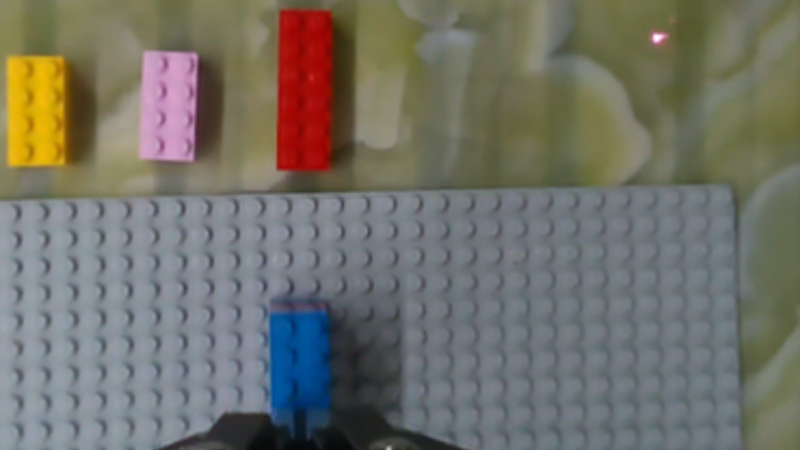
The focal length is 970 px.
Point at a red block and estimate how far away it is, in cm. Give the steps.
Position in the image: (305, 24)
Opposite edges: (304, 11), (304, 169)
Apparent size = 169 - 11 = 158 px
Real size ≈ 4.6 cm
Depth = focal length × real size / apparent size = 970 × 4.6 / 158 = 28.2 cm
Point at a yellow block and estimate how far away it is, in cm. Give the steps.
Position in the image: (37, 76)
Opposite edges: (37, 57), (37, 165)
Apparent size = 165 - 57 = 108 px
Real size ≈ 3.1 cm
Depth = focal length × real size / apparent size = 970 × 3.1 / 108 = 27.8 cm
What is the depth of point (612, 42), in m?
0.299
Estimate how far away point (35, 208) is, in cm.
28.4
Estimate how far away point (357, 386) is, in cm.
28.9
